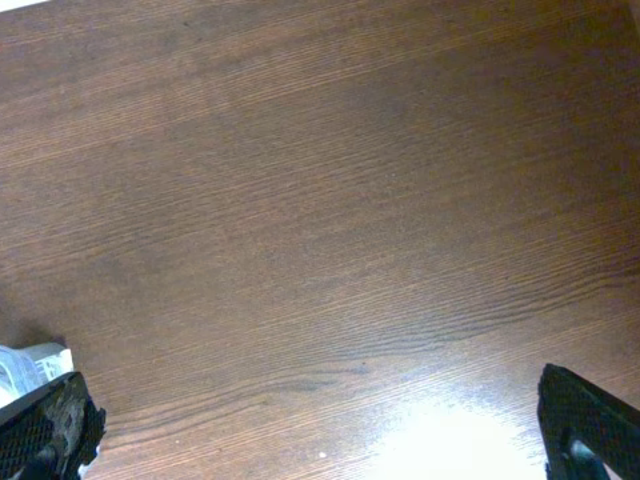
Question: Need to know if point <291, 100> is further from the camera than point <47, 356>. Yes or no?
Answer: Yes

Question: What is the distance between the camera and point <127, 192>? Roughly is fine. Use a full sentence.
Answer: Seen from the camera, point <127, 192> lies at a depth of 391 mm.

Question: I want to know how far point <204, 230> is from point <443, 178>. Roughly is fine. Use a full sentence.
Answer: The estimated distance from point <443, 178> to point <204, 230> is 235 mm.

